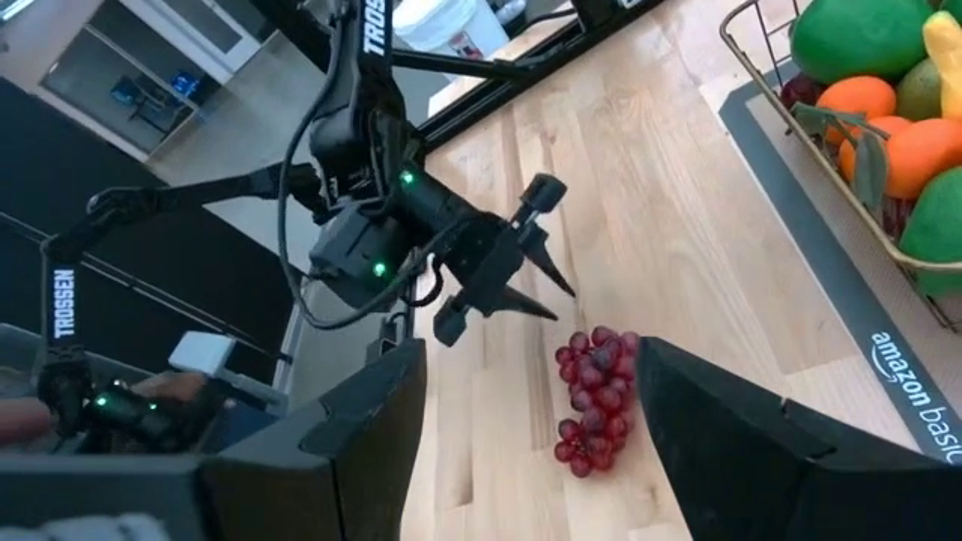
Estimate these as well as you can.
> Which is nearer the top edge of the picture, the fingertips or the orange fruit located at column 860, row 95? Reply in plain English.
The orange fruit located at column 860, row 95 is nearer the top of the picture than the fingertips.
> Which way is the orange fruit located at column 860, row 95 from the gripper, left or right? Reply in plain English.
Should be right.
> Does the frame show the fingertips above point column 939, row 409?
Yes.
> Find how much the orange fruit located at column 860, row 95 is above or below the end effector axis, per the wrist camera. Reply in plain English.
Should be 5.4 centimeters up.
